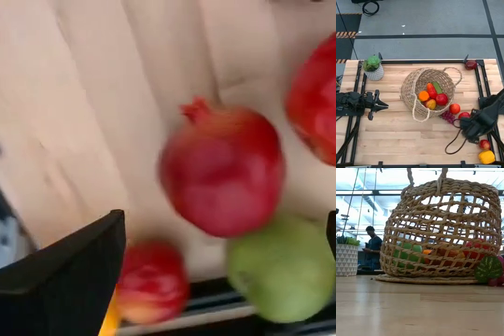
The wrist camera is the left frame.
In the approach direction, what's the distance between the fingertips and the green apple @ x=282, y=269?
The fingertips would come level with the green apple @ x=282, y=269 after a forward move of 57 mm.
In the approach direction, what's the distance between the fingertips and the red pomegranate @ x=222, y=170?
The fingertips would come level with the red pomegranate @ x=222, y=170 after a forward move of 44 mm.
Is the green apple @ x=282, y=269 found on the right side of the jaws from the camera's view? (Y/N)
Y
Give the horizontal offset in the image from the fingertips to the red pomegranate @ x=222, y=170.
To line the gripper up with the red pomegranate @ x=222, y=170, it needs to move 1 mm left.
